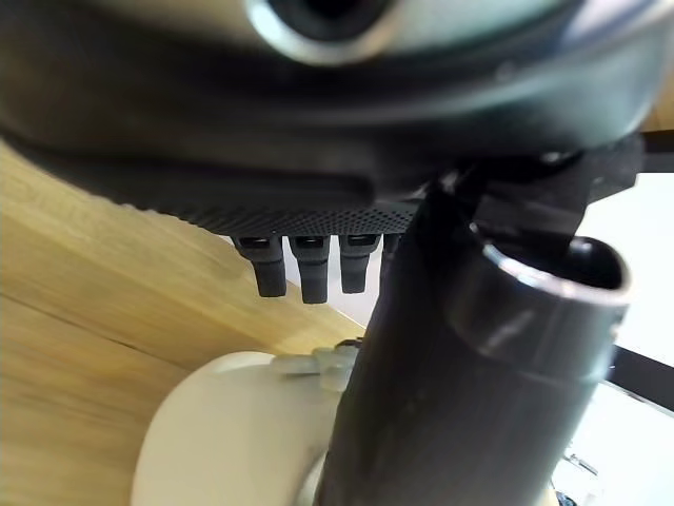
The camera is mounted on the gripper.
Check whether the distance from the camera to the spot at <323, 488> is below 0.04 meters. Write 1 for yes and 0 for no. 0
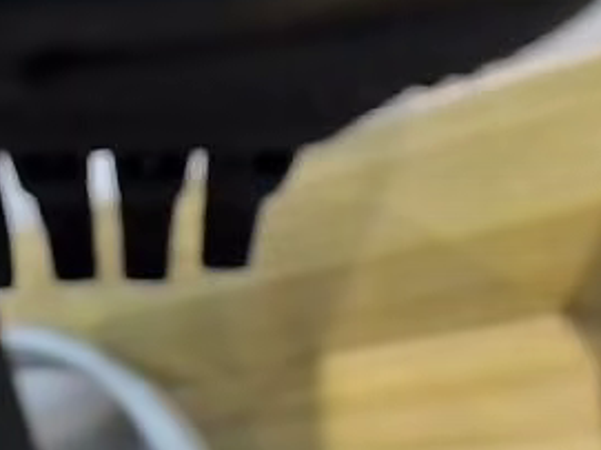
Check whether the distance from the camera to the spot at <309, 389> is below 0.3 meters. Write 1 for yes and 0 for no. 1
